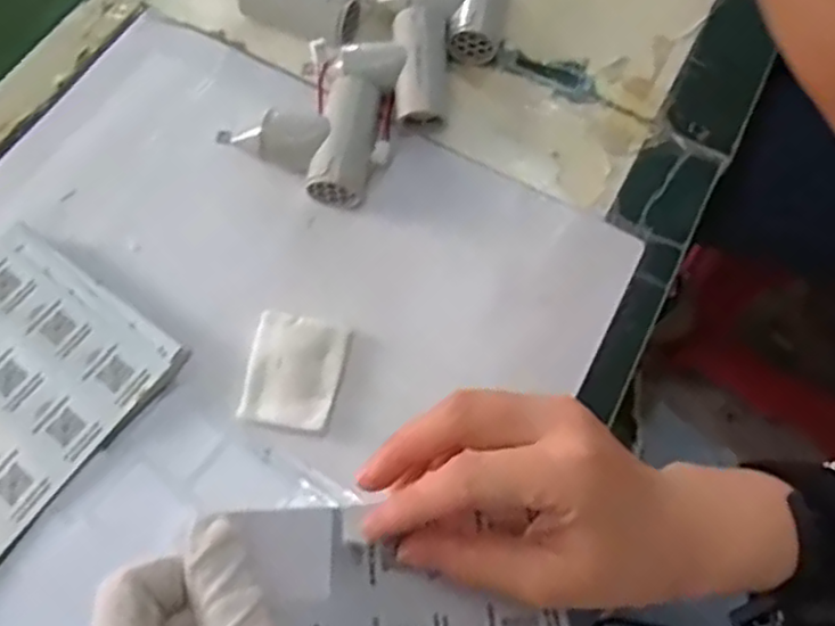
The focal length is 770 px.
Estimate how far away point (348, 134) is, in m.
0.458
